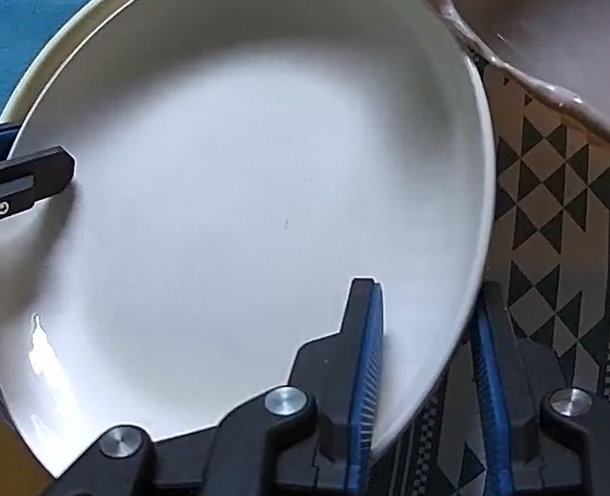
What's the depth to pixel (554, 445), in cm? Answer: 7.1 centimetres.
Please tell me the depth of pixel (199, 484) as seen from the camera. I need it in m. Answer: 0.074 metres.
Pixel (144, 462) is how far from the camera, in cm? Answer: 7.3 centimetres.
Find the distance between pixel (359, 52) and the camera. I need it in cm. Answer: 14.0 centimetres.
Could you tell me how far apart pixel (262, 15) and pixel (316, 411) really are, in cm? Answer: 12.4 centimetres.
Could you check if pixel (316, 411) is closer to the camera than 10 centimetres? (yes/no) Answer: Yes.
